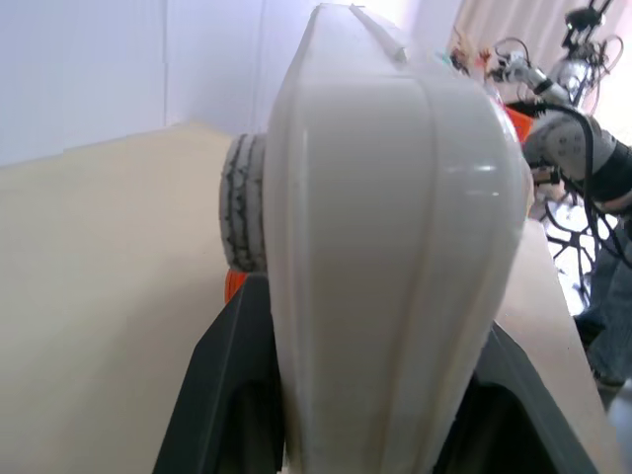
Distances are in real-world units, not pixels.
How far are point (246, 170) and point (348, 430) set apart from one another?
0.04 metres

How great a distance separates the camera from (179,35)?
64.2 cm

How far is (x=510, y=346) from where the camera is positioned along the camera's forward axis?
65 millimetres

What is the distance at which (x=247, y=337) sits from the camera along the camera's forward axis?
6.3 centimetres

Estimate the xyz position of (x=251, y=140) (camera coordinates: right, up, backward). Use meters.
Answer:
(-0.010, 0.015, -0.060)

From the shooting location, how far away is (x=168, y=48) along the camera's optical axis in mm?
636

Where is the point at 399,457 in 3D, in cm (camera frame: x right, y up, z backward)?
(1.3, -3.3, -5.9)

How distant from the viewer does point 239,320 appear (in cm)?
6.7

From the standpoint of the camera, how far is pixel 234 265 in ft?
0.21

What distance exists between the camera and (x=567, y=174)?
36.6cm

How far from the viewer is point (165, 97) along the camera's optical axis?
2.207 ft

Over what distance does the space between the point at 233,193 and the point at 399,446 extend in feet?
0.15

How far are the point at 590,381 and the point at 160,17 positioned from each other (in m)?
0.73

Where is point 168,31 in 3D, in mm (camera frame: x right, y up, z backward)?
(-239, 336, -623)

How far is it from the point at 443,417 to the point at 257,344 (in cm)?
3.0

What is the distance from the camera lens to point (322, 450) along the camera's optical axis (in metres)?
0.06
